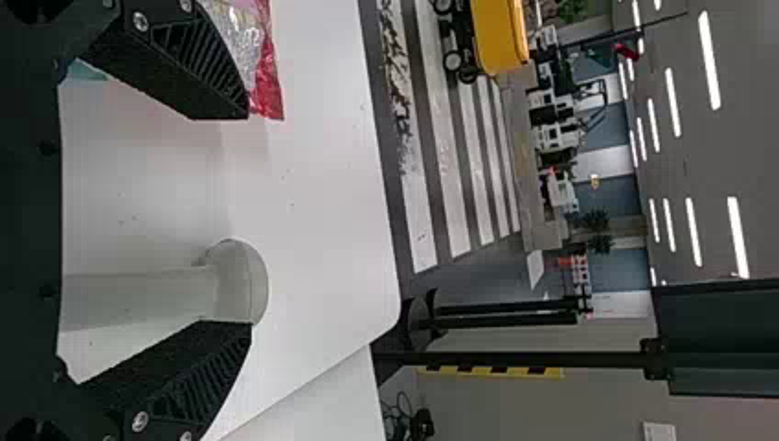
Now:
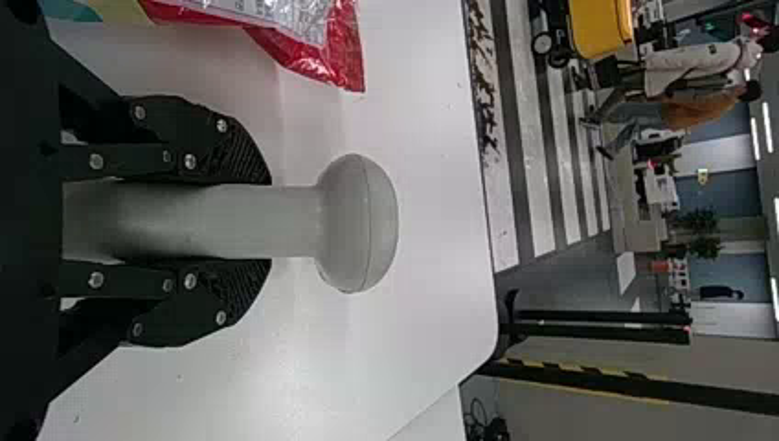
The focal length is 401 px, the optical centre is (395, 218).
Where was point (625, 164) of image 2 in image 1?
[531, 171]
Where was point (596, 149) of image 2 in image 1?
[505, 158]
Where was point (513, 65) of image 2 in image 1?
[426, 79]
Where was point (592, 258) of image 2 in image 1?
[504, 256]
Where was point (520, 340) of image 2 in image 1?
[441, 335]
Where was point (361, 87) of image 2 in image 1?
[281, 116]
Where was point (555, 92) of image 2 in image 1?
[466, 105]
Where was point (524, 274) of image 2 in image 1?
[443, 274]
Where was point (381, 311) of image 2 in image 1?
[301, 283]
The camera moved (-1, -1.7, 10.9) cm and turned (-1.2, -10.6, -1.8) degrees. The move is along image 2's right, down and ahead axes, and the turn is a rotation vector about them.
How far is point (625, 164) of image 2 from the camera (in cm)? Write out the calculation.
Match in image 1: (531, 171)
Lens distortion: small
Without the rotation = (531, 171) rotated by (1.2, 10.6, 1.8) degrees = (623, 164)
Disparity in x = 623 - 625 = -2 px, too small to triangulate
Depth ≈ 658.9 cm
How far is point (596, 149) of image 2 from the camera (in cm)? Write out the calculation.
Match in image 1: (505, 158)
Lens distortion: small
Without the rotation = (505, 158) rotated by (1.2, 10.6, 1.8) degrees = (593, 150)
Disparity in x = 593 - 596 = -3 px, too small to triangulate
Depth ≈ 516.5 cm
